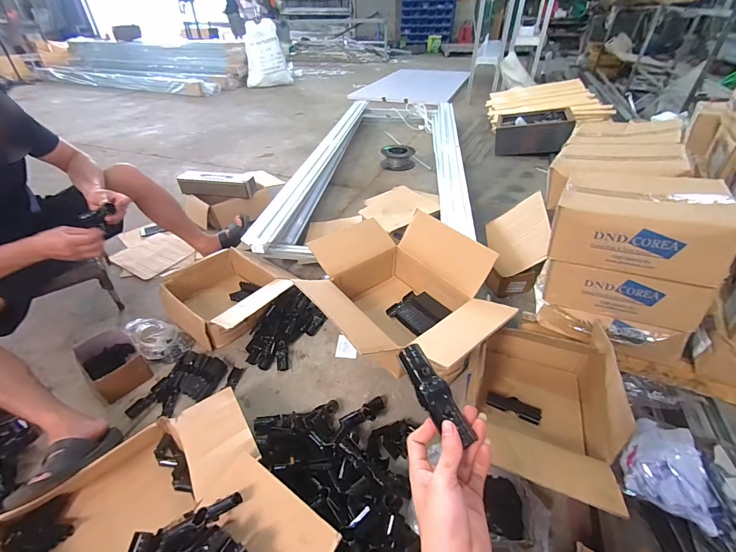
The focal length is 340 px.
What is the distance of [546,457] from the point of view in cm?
70.7

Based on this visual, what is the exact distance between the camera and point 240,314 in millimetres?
1063

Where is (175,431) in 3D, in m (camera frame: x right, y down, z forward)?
(-0.454, 0.366, 0.807)

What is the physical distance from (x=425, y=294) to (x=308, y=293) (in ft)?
1.38

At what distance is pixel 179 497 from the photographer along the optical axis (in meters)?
0.77

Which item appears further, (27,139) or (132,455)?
(27,139)

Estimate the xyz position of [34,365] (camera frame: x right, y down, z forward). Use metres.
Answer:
(-1.049, 0.281, 1.063)

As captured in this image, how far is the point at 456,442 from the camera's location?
361 millimetres

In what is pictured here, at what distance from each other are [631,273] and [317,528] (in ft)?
2.69

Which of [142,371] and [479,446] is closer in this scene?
[479,446]

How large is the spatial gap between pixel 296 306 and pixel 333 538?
0.71 metres

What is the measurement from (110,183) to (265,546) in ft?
3.85

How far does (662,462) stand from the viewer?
0.73 meters

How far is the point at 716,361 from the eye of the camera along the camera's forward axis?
83.0 cm

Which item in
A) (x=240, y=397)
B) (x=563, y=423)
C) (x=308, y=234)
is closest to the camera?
(x=563, y=423)

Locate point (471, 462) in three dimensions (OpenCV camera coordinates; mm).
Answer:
(114, 206, 383)

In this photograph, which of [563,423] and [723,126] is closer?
[563,423]

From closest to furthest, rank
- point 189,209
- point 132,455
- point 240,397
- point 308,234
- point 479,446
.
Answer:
point 479,446, point 132,455, point 240,397, point 308,234, point 189,209

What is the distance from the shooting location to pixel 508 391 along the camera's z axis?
97.2cm

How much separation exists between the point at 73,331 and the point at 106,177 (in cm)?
56.7

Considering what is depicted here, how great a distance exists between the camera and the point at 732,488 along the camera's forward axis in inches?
27.12

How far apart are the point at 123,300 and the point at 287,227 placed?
673 mm

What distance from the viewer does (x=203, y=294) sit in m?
1.30
